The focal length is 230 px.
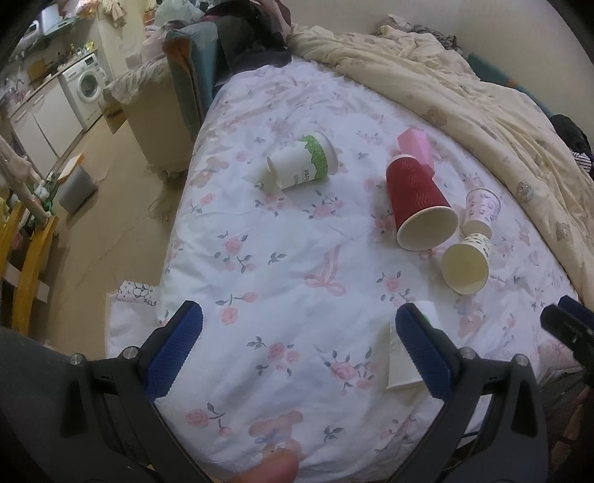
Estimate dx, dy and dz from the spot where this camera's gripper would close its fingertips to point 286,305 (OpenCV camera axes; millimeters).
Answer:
(-12, 36, 105)

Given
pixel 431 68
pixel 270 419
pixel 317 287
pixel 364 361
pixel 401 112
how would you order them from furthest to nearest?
pixel 431 68 → pixel 401 112 → pixel 317 287 → pixel 364 361 → pixel 270 419

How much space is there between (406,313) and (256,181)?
0.276m

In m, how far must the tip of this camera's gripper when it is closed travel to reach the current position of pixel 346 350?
0.125

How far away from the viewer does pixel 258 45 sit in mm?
743

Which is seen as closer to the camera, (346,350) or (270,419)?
(270,419)

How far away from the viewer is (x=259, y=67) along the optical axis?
1.872ft

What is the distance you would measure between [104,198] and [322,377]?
1386 mm

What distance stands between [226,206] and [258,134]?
0.577 feet

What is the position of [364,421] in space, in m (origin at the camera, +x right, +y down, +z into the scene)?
(0.064, 0.179, 0.164)

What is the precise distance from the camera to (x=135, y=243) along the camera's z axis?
31.58 inches

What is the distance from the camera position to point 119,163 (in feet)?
3.495

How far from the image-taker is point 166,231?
2.738ft

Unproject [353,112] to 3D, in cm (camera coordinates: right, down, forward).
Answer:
(12.8, -29.3, 46.2)

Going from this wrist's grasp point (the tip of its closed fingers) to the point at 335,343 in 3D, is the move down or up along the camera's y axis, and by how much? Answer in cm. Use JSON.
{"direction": "down", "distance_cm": 7.3}

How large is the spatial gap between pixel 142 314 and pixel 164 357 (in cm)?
60.3

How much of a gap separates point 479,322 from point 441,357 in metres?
0.257

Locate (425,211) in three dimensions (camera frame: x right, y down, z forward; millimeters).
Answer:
(143, -31, 229)

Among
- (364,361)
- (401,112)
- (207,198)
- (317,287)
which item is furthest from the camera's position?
(401,112)

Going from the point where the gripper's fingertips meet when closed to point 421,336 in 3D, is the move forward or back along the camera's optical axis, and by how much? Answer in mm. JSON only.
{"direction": "back", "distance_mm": 49}

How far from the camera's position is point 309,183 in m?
0.334

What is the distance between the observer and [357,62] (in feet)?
1.772

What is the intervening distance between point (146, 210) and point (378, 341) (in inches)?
41.74

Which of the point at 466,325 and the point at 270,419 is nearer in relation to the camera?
the point at 270,419

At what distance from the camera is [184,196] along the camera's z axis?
30.2 centimetres

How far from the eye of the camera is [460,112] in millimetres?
400

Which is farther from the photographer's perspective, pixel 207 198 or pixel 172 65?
pixel 172 65
